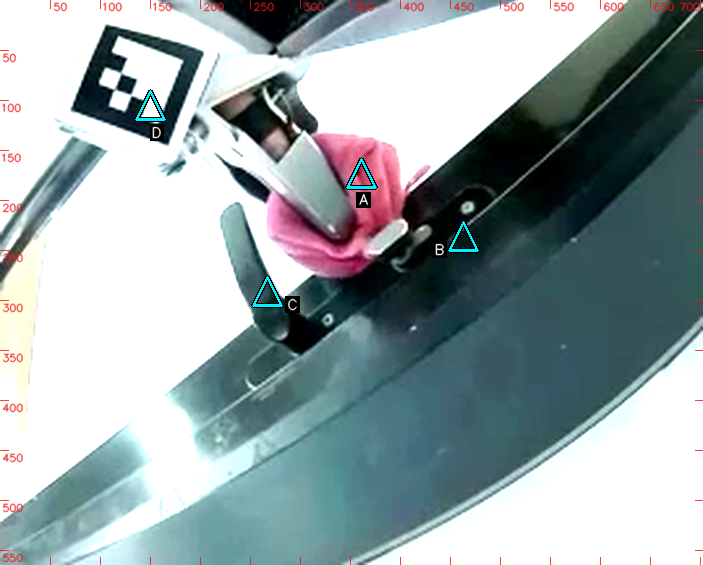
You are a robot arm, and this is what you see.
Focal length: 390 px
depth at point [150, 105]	168 millimetres
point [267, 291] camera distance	237 millimetres
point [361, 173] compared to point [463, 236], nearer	point [463, 236]
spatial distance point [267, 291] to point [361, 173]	98 millimetres
